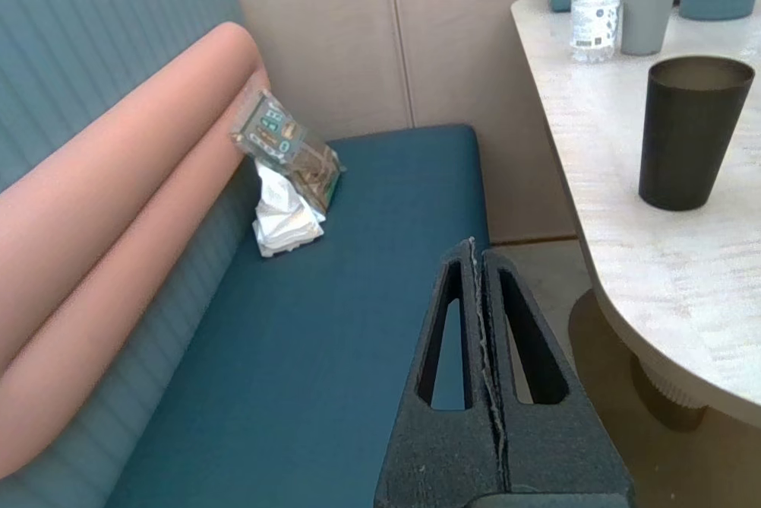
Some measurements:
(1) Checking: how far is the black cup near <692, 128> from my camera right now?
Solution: I'd estimate 0.398 m.
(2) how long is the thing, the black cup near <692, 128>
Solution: Roughly 0.133 m at its longest.
